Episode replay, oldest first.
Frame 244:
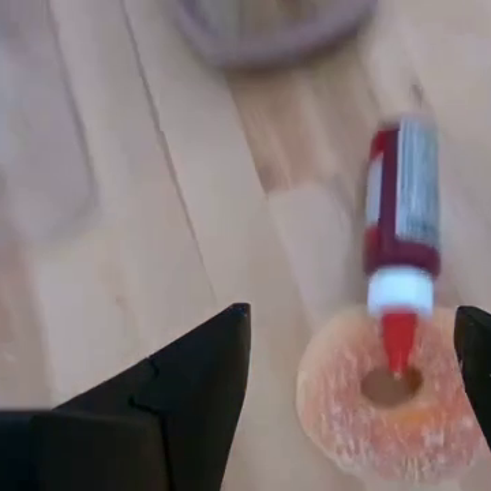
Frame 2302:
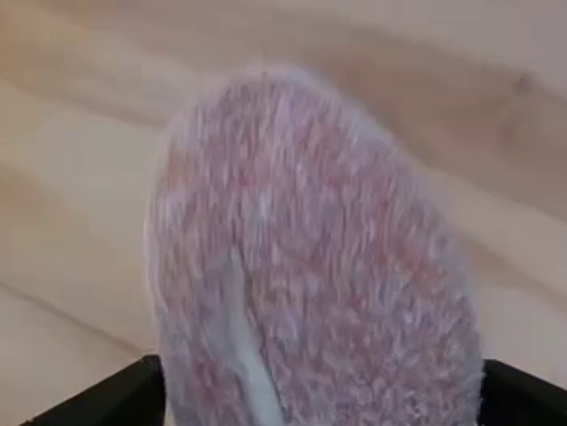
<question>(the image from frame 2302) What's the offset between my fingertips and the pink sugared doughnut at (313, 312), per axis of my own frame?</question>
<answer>Left 0.3 centimetres, up 1.7 centimetres, back 0.5 centimetres</answer>
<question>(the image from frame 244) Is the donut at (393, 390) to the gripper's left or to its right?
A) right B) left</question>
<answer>A)</answer>
